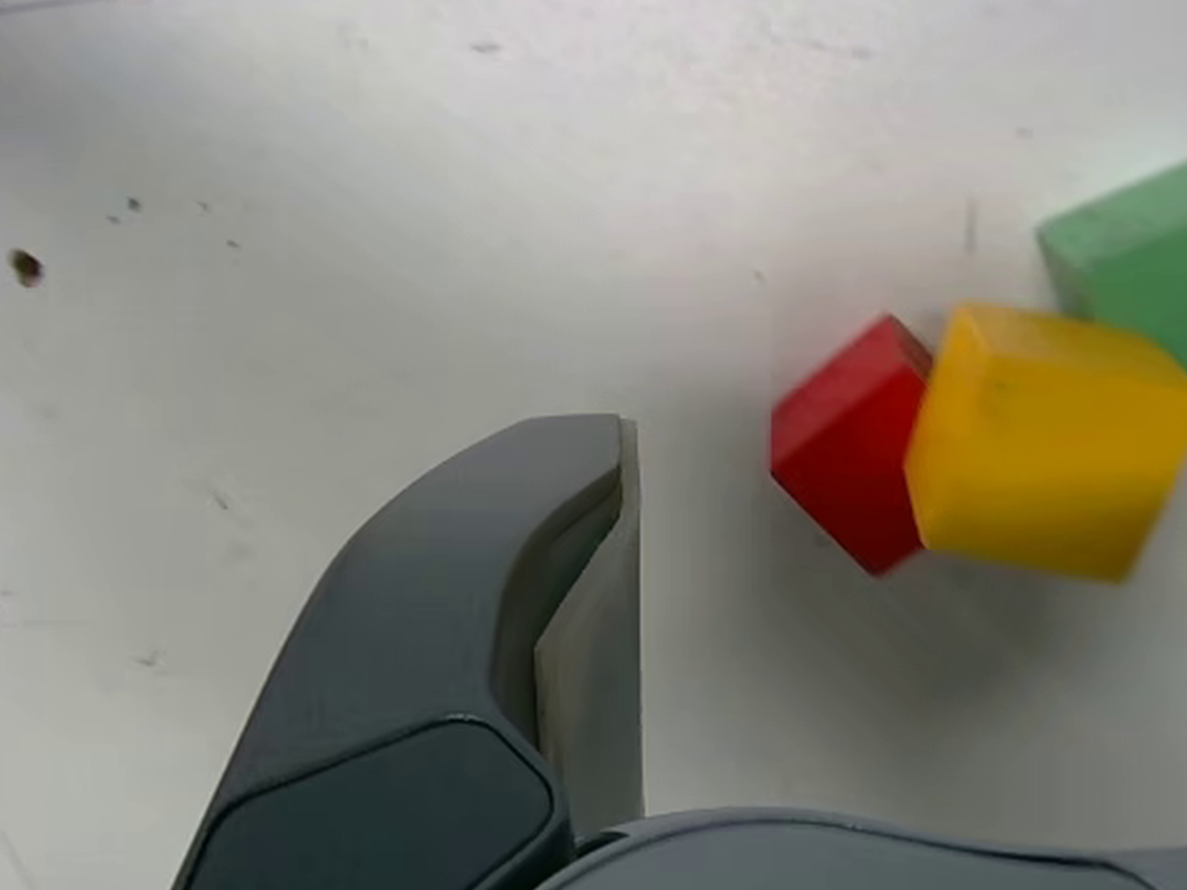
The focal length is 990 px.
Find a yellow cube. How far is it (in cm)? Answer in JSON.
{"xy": [1054, 434], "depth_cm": 18.4}
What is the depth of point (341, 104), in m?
0.24
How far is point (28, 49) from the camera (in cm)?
24.5
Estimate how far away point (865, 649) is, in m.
0.29
